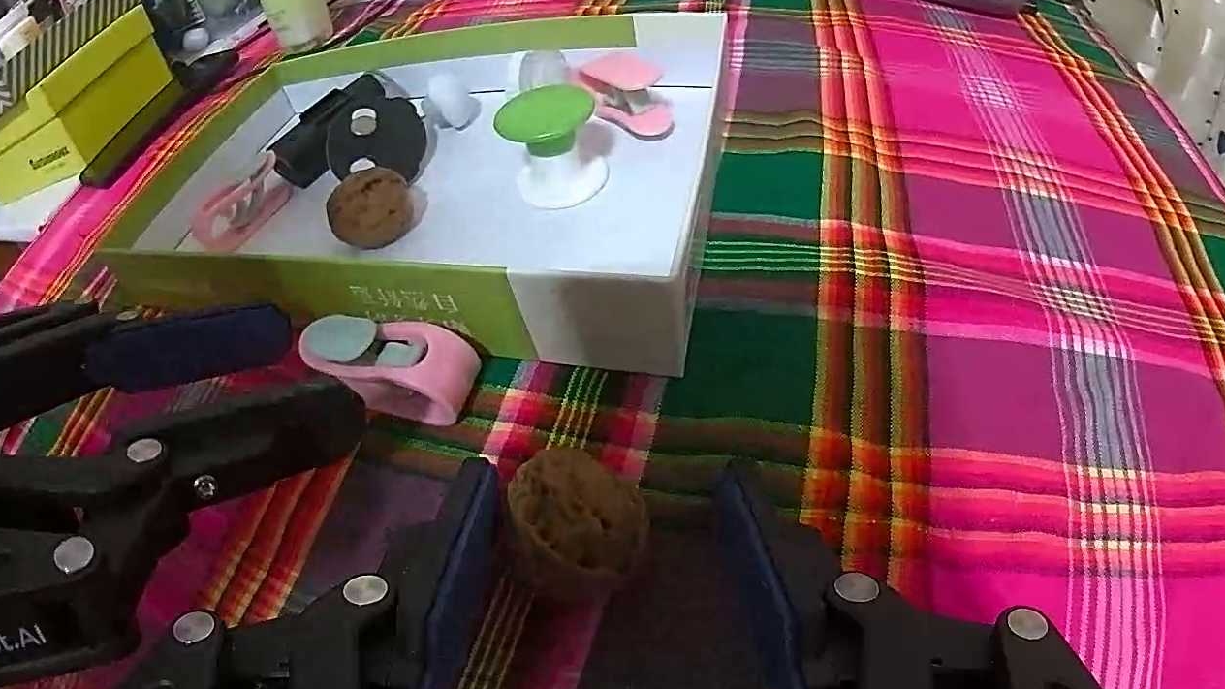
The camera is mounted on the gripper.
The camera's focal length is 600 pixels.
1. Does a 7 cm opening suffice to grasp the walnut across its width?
yes
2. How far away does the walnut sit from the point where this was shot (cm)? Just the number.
10.6
